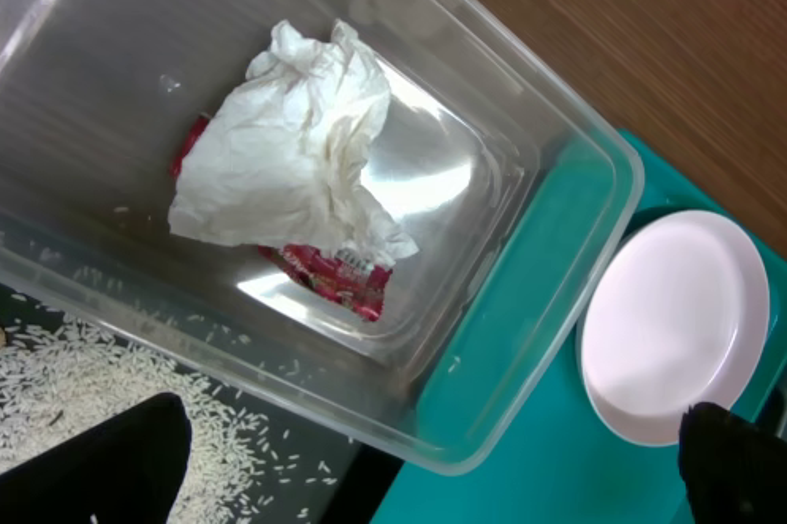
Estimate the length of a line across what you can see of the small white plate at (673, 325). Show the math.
True size ≈ 18.8 cm
Edges: (622, 435), (730, 220)
Size in the image = √((730 - 622)² + (435 - 220)²) = 241 px
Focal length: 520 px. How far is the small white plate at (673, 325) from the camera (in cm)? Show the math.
Distance from the camera = focal length · true size / size in the image = 520 · 18.8 / 241 = 40.6 cm
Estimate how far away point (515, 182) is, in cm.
34.4
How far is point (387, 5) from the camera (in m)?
0.28
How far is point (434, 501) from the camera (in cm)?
36.3
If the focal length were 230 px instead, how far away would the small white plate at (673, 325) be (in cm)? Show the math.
Distance from the camera = focal length · true size / size in the image = 230 · 18.8 / 241 = 17.9 cm
